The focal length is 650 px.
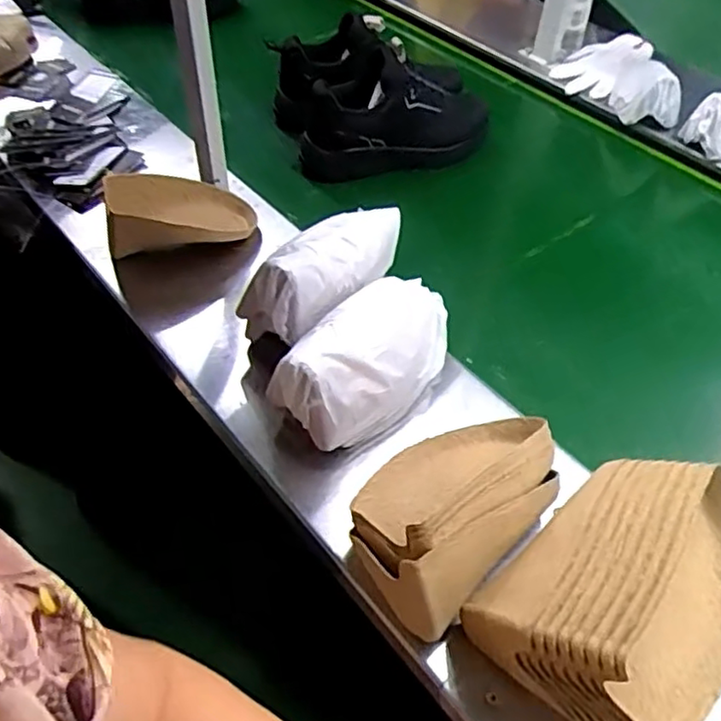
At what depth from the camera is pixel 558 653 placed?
409mm

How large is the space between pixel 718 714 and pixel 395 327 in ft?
1.281

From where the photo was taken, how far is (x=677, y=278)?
79.8cm

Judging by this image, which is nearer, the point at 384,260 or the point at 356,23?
the point at 384,260

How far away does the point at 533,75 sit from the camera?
1107mm

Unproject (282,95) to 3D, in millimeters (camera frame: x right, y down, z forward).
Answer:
(-122, -415, 1019)

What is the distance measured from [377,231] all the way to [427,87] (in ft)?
1.129

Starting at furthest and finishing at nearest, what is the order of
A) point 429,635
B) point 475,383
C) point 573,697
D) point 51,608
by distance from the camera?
point 475,383
point 429,635
point 573,697
point 51,608

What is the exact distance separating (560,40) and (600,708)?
1.025 metres

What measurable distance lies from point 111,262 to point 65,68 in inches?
18.98

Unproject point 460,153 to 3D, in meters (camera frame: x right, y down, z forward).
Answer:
(0.148, -0.308, 0.968)

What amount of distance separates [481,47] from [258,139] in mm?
514

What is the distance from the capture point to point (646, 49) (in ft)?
3.656

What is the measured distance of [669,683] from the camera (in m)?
0.437

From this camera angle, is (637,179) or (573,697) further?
(637,179)

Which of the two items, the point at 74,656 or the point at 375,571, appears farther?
the point at 375,571

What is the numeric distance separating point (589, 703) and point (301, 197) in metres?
0.687

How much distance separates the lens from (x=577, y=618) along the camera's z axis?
408 mm

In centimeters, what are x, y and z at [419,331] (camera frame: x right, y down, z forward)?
(5.6, -2.8, 60.9)

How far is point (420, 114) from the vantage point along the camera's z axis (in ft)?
2.978

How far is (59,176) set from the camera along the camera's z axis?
0.849m

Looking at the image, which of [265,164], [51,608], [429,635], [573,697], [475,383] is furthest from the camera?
[265,164]

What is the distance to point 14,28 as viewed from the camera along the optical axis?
1.101 metres
